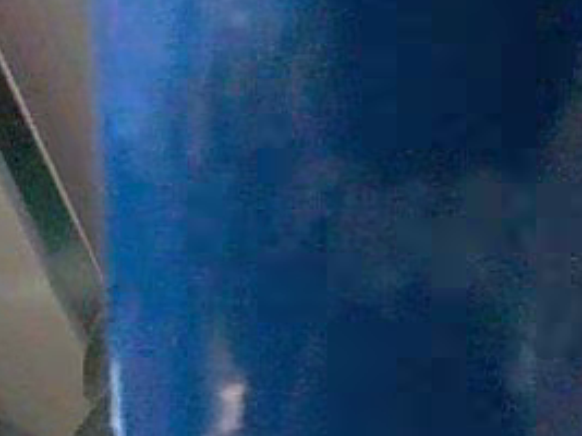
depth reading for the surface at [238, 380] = 2.1 in.
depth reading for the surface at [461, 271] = 1.9 in.
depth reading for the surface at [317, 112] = 1.8 in.
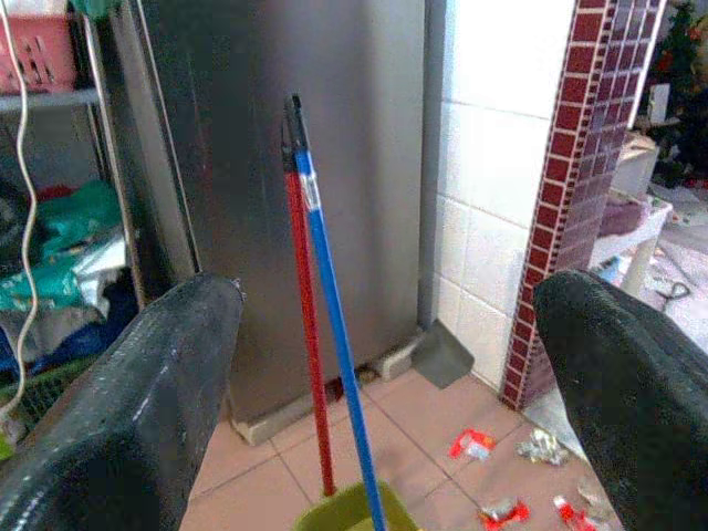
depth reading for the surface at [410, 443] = 42.9 in.
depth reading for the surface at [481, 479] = 39.4 in.
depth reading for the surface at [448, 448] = 42.2 in.
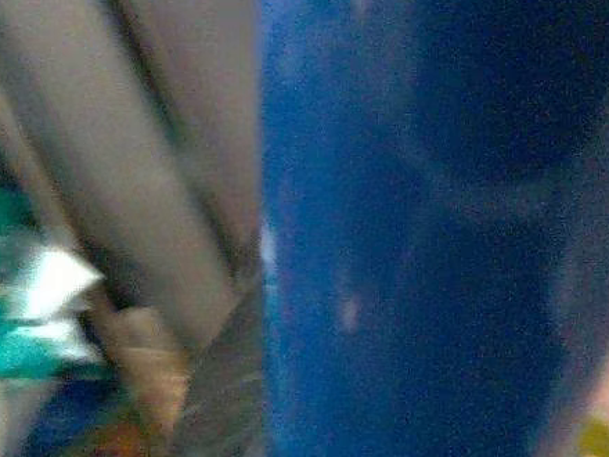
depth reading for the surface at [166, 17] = 23.2 in.
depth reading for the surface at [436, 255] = 2.0 in.
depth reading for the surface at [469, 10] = 1.6 in.
